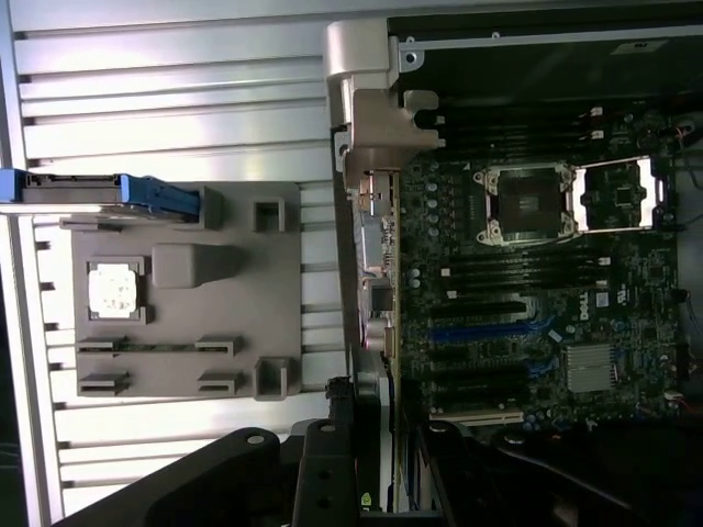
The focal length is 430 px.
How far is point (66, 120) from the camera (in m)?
0.413
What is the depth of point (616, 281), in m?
0.408
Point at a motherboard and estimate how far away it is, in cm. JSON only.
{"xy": [535, 235], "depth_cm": 40.2}
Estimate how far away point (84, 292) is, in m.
0.408
